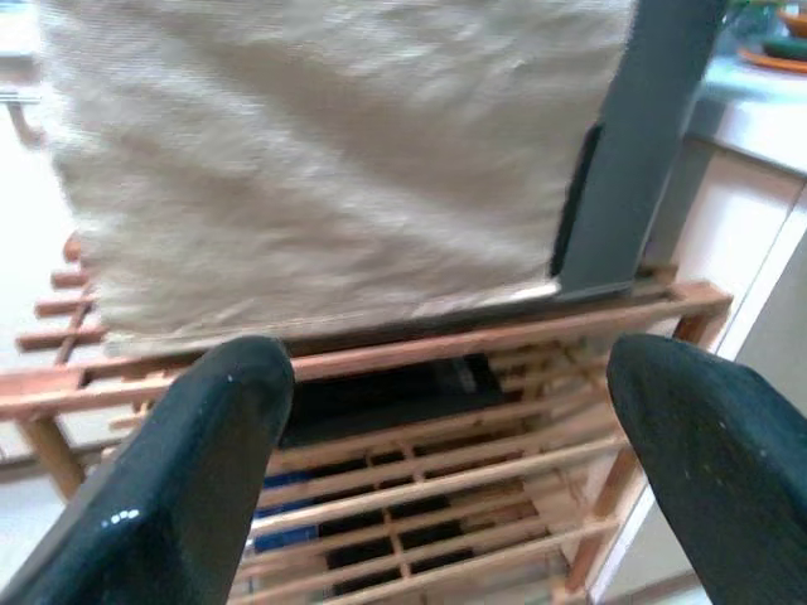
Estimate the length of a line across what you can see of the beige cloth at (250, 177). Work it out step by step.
True size ≈ 31.5 cm
Opposite edges: (62, 177), (569, 177)
Size in the image = 569 − 62 = 507 px
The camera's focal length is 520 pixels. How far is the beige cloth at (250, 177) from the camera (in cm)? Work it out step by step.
Distance from the camera = focal length × true size ÷ size in the image = 520 × 31.5 ÷ 507 = 32.3 cm
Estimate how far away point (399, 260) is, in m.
0.360
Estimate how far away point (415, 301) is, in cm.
38.5
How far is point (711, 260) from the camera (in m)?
0.510
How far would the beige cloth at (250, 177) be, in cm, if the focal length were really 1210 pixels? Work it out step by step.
Distance from the camera = focal length × true size ÷ size in the image = 1210 × 31.5 ÷ 507 = 75.2 cm
